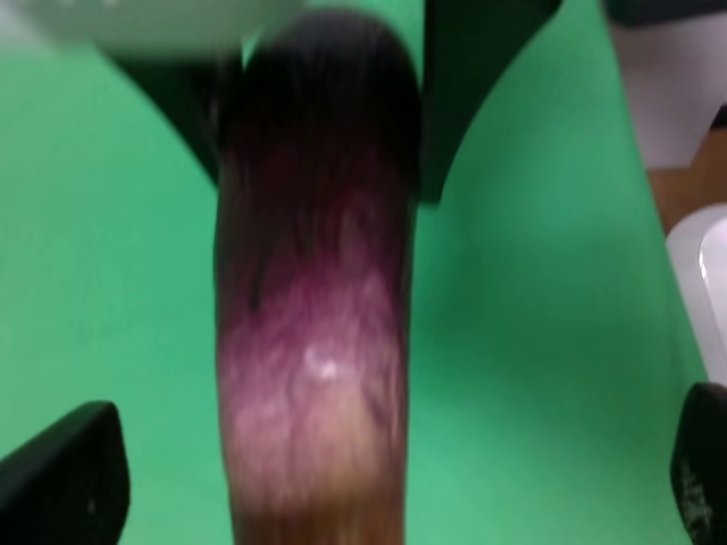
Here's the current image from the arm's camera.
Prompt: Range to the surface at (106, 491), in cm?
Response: 10.9

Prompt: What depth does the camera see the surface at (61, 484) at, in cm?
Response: 9.3

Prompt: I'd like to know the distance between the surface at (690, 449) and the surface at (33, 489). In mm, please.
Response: 106

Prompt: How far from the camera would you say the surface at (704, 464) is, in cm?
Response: 11.8

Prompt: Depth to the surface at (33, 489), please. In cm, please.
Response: 8.9

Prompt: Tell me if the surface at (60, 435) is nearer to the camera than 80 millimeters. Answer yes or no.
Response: no

